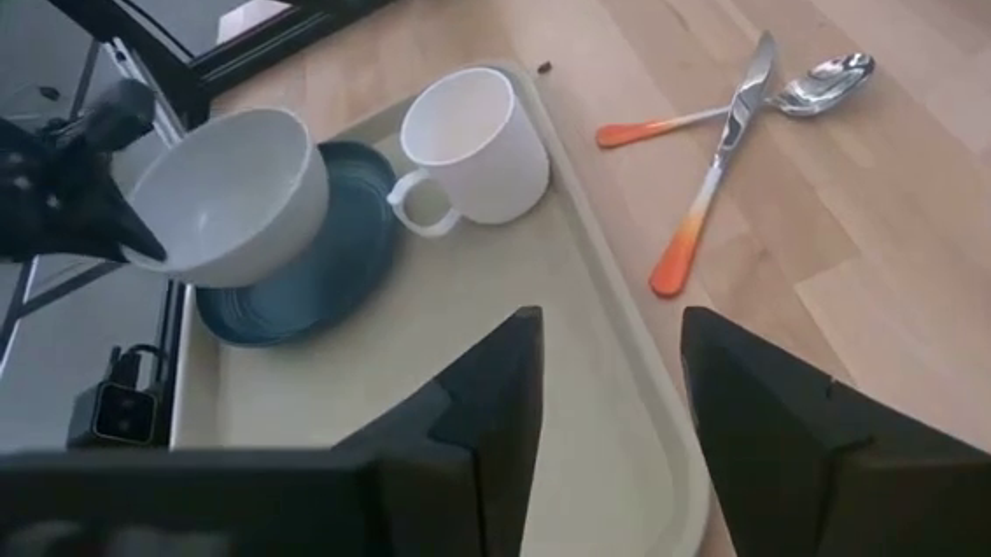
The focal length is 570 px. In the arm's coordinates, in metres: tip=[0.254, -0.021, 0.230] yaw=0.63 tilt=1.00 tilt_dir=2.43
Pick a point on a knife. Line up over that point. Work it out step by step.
Knife: pixel (674, 265)
Spot straight below the gripper: (728, 514)
Offset right in the picture ≈ -0.011 m
Offset up in the picture ≈ 0.150 m
Picture right, in the arm's axes = (cos(yaw), sin(yaw)) = (cos(0.63), sin(0.63)) = (0.808, 0.589)
Picture up, in the arm's axes = (-sin(yaw), cos(yaw)) = (-0.589, 0.808)
Move = offset right × picture right + offset up × picture up = -0.011 × (0.808, 0.589) + 0.150 × (-0.589, 0.808) = (-0.097, 0.115) m
Target = tip + move = (0.254, -0.021) + (-0.097, 0.115) = (0.157, 0.094) m
Distance to move = √((-0.097)² + 0.115²) = 0.150 m
Lined up to begin with (within 0.02 m)? 0.150 ≥ 0.02, so no
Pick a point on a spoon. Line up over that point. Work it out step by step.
Spoon: pixel (834, 77)
Spot straight below the gripper: (728, 514)
Offset right in the picture ≈ 0.116 m
Offset up in the picture ≈ 0.267 m
Picture right, in the arm's axes = (cos(yaw), sin(yaw)) = (cos(0.63), sin(0.63)) = (0.808, 0.589)
Picture up, in the arm's axes = (-sin(yaw), cos(yaw)) = (-0.589, 0.808)
Move = offset right × picture right + offset up × picture up = 0.116 × (0.808, 0.589) + 0.267 × (-0.589, 0.808) = (-0.064, 0.284) m
Target = tip + move = (0.254, -0.021) + (-0.064, 0.284) = (0.190, 0.263) m
Distance to move = √((-0.064)² + 0.284²) = 0.291 m
Lined up to begin with (within 0.02 m)? 0.291 ≥ 0.02, so no
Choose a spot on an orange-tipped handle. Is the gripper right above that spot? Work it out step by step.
Orange-tipped handle: pixel (617, 135)
Spot straight below the gripper: (728, 514)
Offset right in the picture ≈ -0.043 m
Offset up in the picture ≈ 0.277 m
Picture right, in the arm's axes = (cos(yaw), sin(yaw)) = (cos(0.63), sin(0.63)) = (0.808, 0.589)
Picture up, in the arm's axes = (-sin(yaw), cos(yaw)) = (-0.589, 0.808)
Move = offset right × picture right + offset up × picture up = -0.043 × (0.808, 0.589) + 0.277 × (-0.589, 0.808) = (-0.198, 0.198) m
Target = tip + move = (0.254, -0.021) + (-0.198, 0.198) = (0.056, 0.177) m
Distance to move = √((-0.198)² + 0.198²) = 0.280 m
Lined up (within 0.02 m)? 0.280 ≥ 0.02, so no
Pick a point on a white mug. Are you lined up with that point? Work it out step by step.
White mug: pixel (480, 121)
Spot straight below the gripper: (728, 514)
Offset right in the picture ≈ -0.130 m
Offset up in the picture ≈ 0.257 m
Picture right, in the arm's axes = (cos(yaw), sin(yaw)) = (cos(0.63), sin(0.63)) = (0.808, 0.589)
Picture up, in the arm's axes = (-sin(yaw), cos(yaw)) = (-0.589, 0.808)
Move = offset right × picture right + offset up × picture up = -0.130 × (0.808, 0.589) + 0.257 × (-0.589, 0.808) = (-0.256, 0.131) m
Target = tip + move = (0.254, -0.021) + (-0.256, 0.131) = (-0.002, 0.110) m
Distance to move = √((-0.256)² + 0.131²) = 0.288 m
Lined up (within 0.02 m)? 0.288 ≥ 0.02, so no
